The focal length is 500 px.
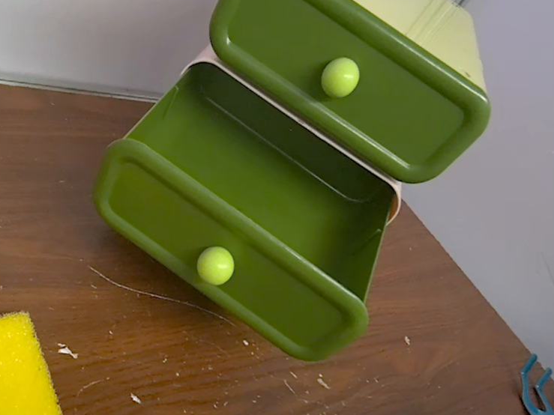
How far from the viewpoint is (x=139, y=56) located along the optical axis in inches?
24.24

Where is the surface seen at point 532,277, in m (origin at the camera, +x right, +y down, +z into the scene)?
(0.315, 0.095, 0.791)

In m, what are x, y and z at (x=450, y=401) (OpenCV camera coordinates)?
(0.169, 0.190, 0.574)

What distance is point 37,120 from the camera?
49.2cm

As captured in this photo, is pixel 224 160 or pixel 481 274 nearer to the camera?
pixel 224 160

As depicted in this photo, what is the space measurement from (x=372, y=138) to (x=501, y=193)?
458 millimetres

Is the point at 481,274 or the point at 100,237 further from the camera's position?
the point at 481,274

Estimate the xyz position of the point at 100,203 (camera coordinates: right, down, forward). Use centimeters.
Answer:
(-12.1, -0.4, 33.6)

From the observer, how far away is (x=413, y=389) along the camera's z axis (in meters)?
0.549

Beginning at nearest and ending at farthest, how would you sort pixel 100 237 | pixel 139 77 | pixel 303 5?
pixel 303 5 < pixel 100 237 < pixel 139 77

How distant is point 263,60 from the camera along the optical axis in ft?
1.320

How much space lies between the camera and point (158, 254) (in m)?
0.345

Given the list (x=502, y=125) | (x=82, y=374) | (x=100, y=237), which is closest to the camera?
(x=82, y=374)

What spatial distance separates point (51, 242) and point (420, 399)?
388mm

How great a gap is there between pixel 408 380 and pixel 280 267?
285mm

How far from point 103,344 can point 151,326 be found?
49 mm

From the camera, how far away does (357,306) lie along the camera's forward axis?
1.104ft

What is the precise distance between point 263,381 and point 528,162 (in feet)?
1.714

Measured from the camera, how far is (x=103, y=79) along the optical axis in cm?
60.5

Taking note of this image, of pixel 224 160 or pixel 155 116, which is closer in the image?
pixel 155 116

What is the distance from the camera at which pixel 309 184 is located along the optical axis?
491mm

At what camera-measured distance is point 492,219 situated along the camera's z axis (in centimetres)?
82.4

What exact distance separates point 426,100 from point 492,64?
474 millimetres
